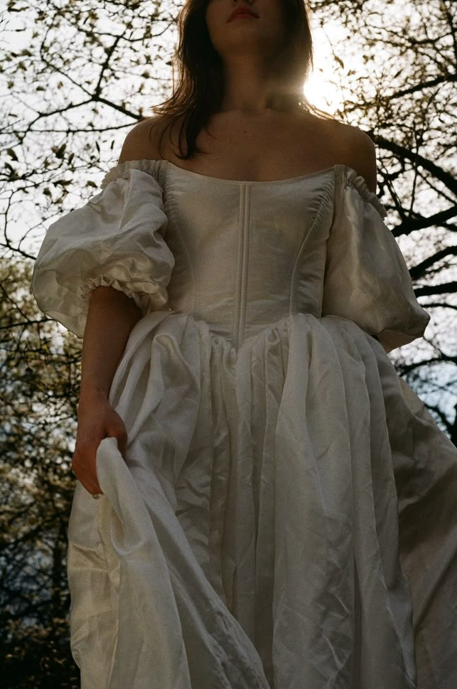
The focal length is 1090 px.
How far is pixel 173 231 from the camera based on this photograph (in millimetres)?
2439

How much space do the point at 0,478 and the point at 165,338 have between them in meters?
9.40

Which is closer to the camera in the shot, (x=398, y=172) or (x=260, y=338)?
(x=260, y=338)

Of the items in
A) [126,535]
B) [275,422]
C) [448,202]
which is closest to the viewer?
[126,535]

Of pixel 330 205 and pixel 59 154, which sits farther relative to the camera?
pixel 59 154

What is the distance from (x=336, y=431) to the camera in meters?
2.15

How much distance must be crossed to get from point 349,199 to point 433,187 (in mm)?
3498

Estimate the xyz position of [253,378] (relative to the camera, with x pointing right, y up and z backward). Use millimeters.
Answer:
(51, -70, -2245)

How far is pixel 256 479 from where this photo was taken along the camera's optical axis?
2.16 m

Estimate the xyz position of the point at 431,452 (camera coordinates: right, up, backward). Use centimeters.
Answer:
(44, -24, -239)

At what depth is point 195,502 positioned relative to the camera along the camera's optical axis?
2.09 m

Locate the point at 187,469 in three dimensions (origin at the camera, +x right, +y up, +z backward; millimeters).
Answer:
(-79, -244, -2134)

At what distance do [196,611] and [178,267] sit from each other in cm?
89

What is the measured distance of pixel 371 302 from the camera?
2451 mm

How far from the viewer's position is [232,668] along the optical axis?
5.79 feet

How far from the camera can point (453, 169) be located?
6.20 m

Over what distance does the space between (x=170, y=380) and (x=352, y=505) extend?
1.44ft

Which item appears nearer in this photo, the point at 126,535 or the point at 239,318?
the point at 126,535

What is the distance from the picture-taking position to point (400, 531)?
236 centimetres

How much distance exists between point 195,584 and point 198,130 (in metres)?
1.18

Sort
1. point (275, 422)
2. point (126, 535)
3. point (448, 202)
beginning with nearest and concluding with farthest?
point (126, 535) < point (275, 422) < point (448, 202)

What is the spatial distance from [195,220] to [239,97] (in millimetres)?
440

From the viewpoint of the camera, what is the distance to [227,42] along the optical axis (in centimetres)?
269
